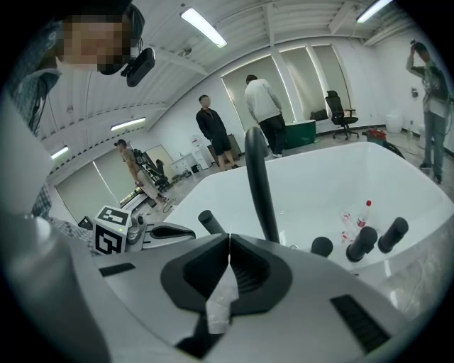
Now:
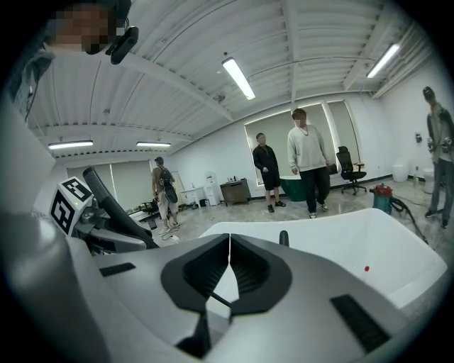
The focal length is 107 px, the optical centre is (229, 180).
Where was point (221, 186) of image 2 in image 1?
[209, 147]
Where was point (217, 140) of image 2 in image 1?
[194, 100]
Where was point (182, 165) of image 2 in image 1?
[164, 136]
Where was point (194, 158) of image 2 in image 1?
[174, 125]
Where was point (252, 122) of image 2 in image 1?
[229, 72]
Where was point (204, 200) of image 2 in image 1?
[196, 166]
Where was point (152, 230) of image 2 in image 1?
[153, 208]
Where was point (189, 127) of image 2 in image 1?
[160, 93]
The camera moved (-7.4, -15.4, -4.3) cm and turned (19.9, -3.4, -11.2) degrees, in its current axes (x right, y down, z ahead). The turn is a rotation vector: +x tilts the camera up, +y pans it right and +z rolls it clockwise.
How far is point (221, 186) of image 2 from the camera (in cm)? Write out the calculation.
In image 1: (209, 147)
Lens distortion: small
Corrected for the turn = (209, 147) rotated by (-19.9, 3.4, 11.2) degrees = (219, 183)
Disparity in y = 183 − 186 = -3 px, too small to triangulate
Depth ≈ 347.2 cm
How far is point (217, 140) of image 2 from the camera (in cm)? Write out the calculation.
In image 1: (194, 100)
Lens distortion: too large to triangulate
Depth ≈ 386.0 cm
